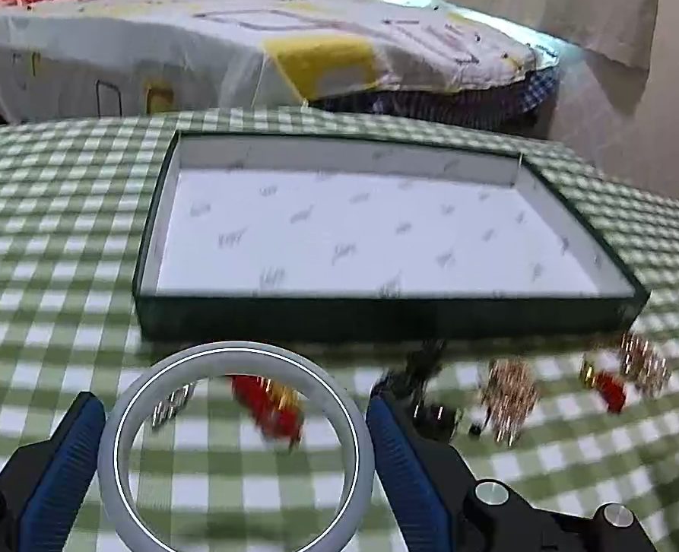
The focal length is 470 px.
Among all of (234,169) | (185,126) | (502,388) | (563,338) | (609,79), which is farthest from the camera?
(609,79)

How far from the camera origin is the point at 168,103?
2.215 feet

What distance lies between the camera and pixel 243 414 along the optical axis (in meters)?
0.203

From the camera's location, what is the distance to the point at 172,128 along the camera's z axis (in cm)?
45.4

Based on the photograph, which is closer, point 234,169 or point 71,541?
point 71,541

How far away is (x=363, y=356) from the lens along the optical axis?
0.245 meters

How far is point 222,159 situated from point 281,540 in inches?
12.15

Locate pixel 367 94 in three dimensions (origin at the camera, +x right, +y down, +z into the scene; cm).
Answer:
(5.4, -28.6, 70.9)

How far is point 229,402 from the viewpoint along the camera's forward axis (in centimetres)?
20.7

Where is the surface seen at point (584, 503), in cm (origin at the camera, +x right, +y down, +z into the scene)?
(12.7, 10.8, 18.9)

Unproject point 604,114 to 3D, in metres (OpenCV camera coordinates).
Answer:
(1.051, -0.599, 1.516)

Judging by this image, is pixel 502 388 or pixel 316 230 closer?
pixel 502 388

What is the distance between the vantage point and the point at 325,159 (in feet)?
1.314

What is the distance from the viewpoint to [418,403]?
217mm

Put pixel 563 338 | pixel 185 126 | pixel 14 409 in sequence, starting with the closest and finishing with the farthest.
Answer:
pixel 14 409 < pixel 563 338 < pixel 185 126

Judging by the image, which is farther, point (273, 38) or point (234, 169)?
point (273, 38)

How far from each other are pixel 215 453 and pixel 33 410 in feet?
0.294

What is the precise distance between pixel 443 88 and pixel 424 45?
143 millimetres

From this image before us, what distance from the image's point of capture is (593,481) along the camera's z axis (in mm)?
200

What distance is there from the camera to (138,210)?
0.321m

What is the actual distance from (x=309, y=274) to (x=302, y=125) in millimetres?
300

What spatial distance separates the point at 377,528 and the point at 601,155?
1.852 m

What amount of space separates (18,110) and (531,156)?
1375 mm
